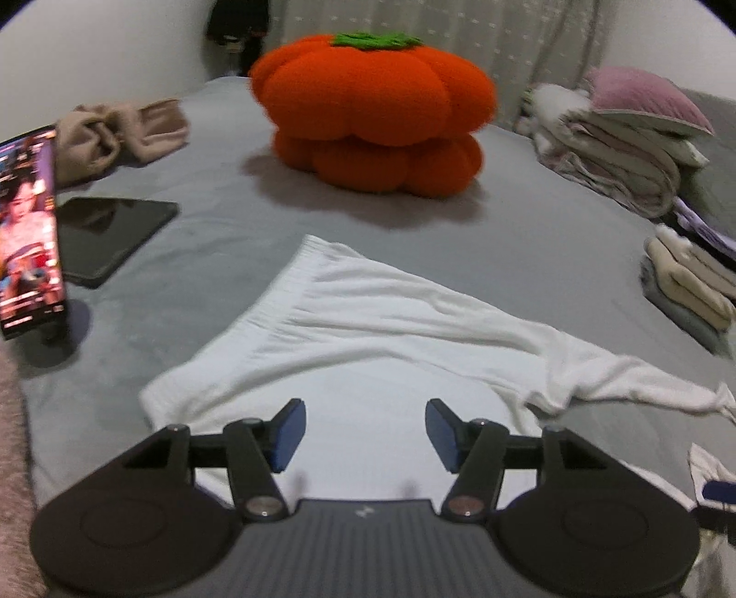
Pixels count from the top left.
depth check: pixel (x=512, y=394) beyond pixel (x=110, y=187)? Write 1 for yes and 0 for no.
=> 0
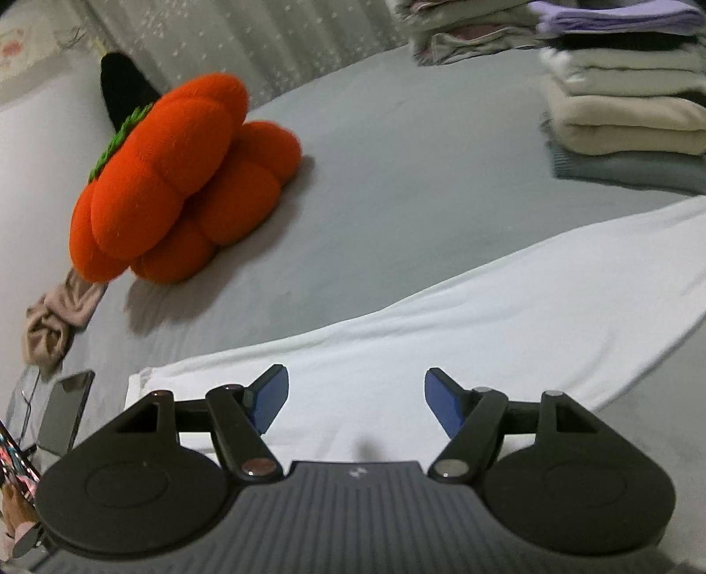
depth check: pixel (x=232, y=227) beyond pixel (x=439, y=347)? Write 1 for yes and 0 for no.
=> 1
